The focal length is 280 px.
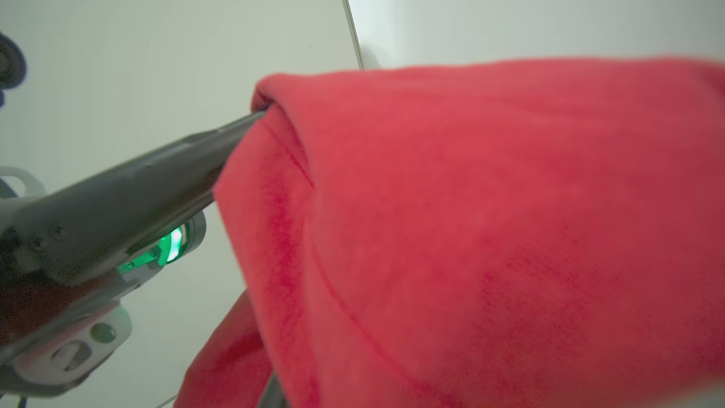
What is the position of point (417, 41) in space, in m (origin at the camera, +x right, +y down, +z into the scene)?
(0.152, -0.492, 0.724)

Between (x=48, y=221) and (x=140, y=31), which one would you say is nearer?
(x=48, y=221)

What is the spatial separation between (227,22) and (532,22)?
57.9 centimetres

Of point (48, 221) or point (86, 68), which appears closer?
point (48, 221)

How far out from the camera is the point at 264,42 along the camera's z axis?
1.826 feet

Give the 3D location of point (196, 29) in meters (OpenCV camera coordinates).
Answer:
(-0.310, -0.375, 0.509)

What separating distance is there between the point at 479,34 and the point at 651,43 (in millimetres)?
309

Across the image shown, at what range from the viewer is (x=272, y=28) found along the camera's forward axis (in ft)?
1.827

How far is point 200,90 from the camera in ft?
1.737

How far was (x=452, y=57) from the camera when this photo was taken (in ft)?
2.156

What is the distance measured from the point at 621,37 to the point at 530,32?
15.3 centimetres

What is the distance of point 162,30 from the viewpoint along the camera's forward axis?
19.22 inches

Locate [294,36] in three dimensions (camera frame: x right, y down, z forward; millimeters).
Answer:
(-140, -402, 575)

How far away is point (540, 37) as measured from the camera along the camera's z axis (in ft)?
1.628

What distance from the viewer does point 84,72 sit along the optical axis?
450 mm

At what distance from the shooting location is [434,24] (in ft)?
2.147

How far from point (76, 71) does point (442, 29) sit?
737 mm

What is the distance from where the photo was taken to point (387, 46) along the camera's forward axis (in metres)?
0.813

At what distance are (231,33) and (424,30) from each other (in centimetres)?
46.0

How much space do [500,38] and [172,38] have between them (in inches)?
25.30
